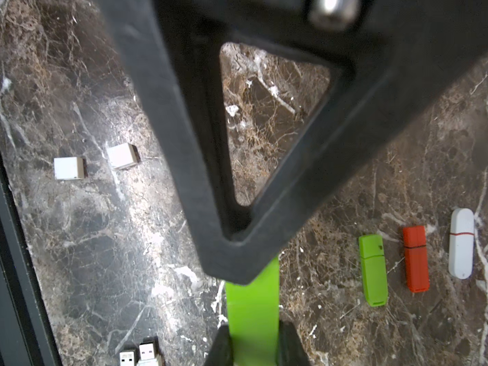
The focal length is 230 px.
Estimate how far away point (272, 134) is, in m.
0.200
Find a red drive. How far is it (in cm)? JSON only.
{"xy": [415, 258], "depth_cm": 20.5}
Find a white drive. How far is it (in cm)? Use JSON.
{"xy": [461, 242], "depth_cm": 20.8}
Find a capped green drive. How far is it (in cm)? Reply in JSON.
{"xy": [373, 271], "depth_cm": 20.2}
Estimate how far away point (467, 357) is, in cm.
22.2
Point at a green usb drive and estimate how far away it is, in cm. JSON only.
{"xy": [254, 320], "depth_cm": 8.3}
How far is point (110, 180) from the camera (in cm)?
19.3
